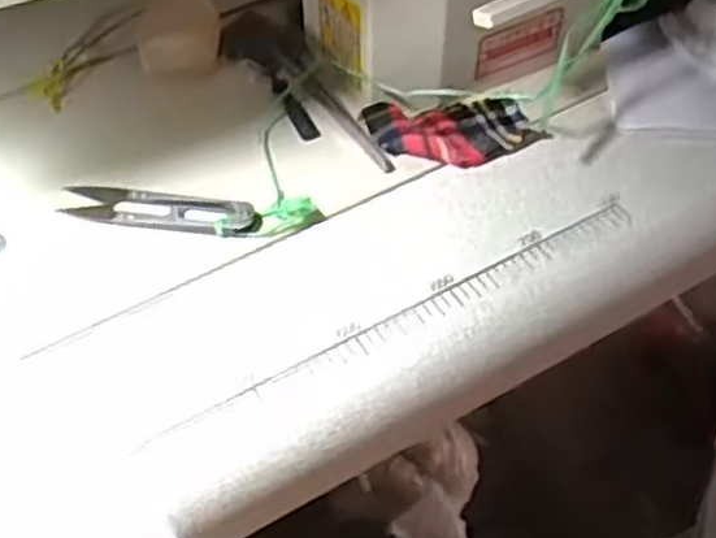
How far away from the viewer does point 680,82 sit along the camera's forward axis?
49.8 cm

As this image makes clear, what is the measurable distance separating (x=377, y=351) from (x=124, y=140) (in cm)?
19.2

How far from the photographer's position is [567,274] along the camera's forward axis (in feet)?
1.414

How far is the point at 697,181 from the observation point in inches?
17.87

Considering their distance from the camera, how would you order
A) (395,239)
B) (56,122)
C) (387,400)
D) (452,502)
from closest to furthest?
1. (387,400)
2. (395,239)
3. (56,122)
4. (452,502)

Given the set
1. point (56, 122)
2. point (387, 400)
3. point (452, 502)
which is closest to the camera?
point (387, 400)

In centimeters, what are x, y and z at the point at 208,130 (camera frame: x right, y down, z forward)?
(-8.0, -7.4, 49.5)

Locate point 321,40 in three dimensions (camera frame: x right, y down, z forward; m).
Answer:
(-0.020, -0.124, 0.505)

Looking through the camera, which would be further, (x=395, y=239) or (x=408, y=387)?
(x=395, y=239)

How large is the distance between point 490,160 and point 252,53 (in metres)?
0.152

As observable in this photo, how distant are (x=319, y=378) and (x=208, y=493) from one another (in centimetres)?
6.7

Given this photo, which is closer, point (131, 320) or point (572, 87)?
point (131, 320)

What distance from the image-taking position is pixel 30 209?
458 mm

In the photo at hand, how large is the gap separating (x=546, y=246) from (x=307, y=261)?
0.367ft

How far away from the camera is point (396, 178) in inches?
18.37

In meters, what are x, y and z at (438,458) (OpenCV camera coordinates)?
(0.049, 0.115, 0.568)

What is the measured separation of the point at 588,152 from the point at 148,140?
229 mm

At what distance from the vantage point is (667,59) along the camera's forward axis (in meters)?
0.509

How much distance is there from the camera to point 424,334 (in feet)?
1.341

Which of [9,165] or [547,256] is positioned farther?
[9,165]

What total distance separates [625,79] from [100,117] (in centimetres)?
28.4

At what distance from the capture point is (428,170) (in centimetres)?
46.9

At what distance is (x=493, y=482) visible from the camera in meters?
0.978
